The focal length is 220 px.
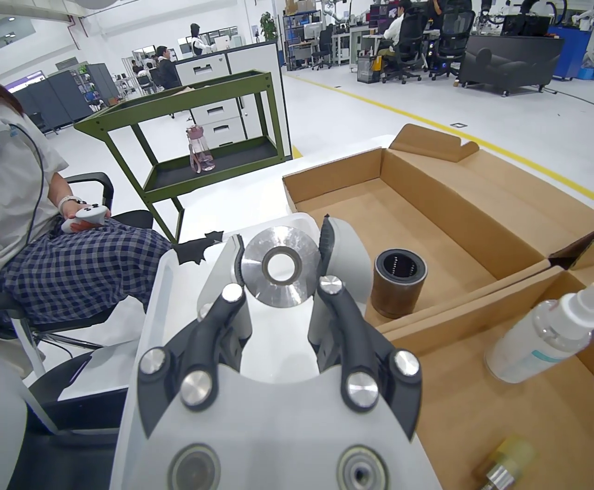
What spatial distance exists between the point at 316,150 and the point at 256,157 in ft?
3.712

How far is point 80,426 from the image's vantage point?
50.8cm

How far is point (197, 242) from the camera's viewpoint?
0.279 metres

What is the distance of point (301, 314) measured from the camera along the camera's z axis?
0.288m

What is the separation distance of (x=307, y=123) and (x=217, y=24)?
13.118 feet

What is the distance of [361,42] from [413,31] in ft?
2.803

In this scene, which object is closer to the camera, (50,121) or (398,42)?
(398,42)

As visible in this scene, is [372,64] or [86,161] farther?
[372,64]

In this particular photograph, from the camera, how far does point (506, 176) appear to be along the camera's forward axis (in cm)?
39.8

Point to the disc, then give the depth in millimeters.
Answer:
(260, 253), 114 millimeters

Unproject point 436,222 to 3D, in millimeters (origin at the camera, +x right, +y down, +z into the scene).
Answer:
(239, -24, 336)

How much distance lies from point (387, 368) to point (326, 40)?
604.6cm

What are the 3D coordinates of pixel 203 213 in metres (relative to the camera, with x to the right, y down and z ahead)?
(-0.188, -0.056, 0.511)

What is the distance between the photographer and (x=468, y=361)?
0.208 meters

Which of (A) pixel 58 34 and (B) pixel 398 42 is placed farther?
(A) pixel 58 34

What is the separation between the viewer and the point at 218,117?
6.351 feet

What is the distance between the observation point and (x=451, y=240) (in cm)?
31.3

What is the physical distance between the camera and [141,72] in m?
4.149
